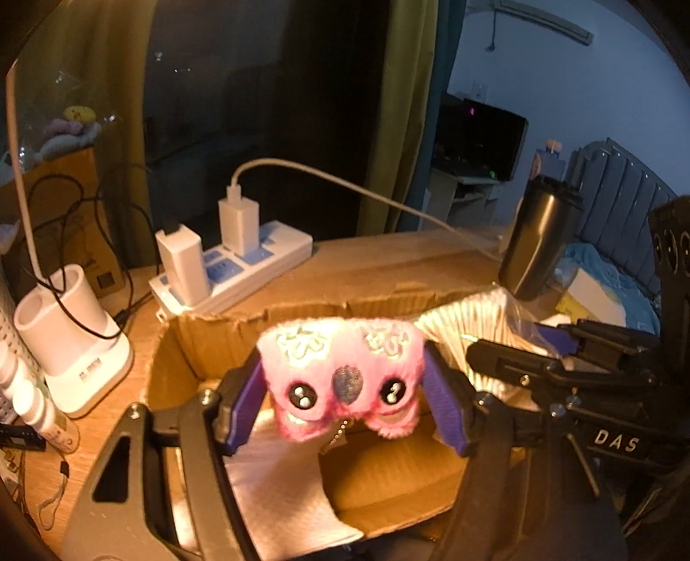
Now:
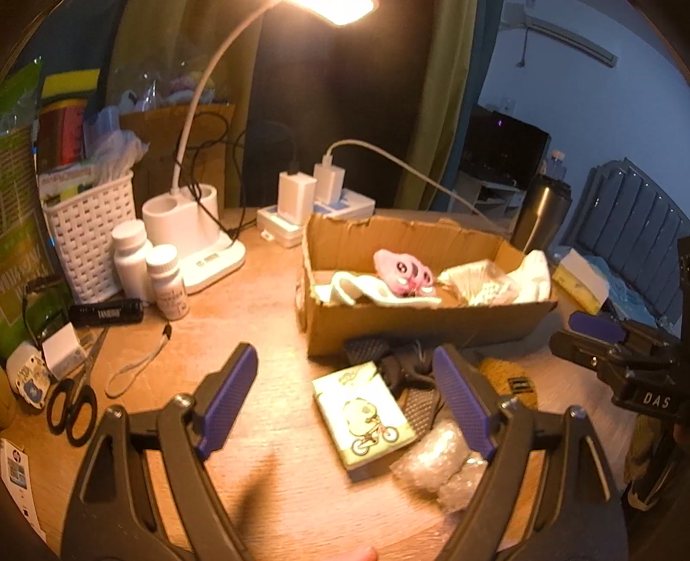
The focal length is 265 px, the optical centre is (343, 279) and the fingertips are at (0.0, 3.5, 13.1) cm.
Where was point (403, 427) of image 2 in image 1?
out of view
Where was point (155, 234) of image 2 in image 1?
[31, 348]
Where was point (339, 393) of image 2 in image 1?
out of view
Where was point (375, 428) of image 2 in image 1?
out of view
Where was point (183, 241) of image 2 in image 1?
[59, 350]
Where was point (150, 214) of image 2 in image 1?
[18, 327]
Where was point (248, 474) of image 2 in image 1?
out of view
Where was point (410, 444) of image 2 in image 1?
out of view
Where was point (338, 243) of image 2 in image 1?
[228, 346]
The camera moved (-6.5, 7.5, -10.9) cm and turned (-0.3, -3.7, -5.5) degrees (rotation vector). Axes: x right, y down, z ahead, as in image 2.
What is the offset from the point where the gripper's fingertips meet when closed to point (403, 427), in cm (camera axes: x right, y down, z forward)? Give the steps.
Same point in image 1: out of view, so can't triangulate
Depth by eye ~ 14.1 cm
Right of the camera ~ 3.7 cm
Down from the camera ~ 9.0 cm
From the fingertips = (right, down, depth) - fingertips = (3.7, 9.0, 14.1) - (0.0, 3.5, 13.1) = (3.7, 5.5, 1.0) cm
If I closed now, would that point be between the fingertips? no
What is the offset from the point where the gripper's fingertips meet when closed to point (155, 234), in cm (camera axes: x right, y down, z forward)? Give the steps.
Same point in image 1: (31, 348)
Lens distortion: too large to triangulate
Depth by eye ~ 21.3 cm
Right of the camera ~ -18.8 cm
Down from the camera ~ -4.4 cm
From the fingertips = (right, down, depth) - fingertips = (-18.8, -4.4, 21.3) - (0.0, 3.5, 13.1) = (-18.8, -7.9, 8.2) cm
If I closed now, would that point be between the fingertips? no
